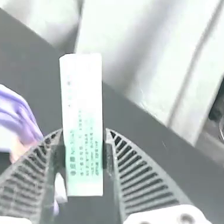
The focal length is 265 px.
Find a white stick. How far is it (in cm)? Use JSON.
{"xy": [82, 128], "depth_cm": 12.5}
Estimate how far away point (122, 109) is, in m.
0.468
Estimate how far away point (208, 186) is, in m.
0.404
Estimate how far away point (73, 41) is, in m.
0.787
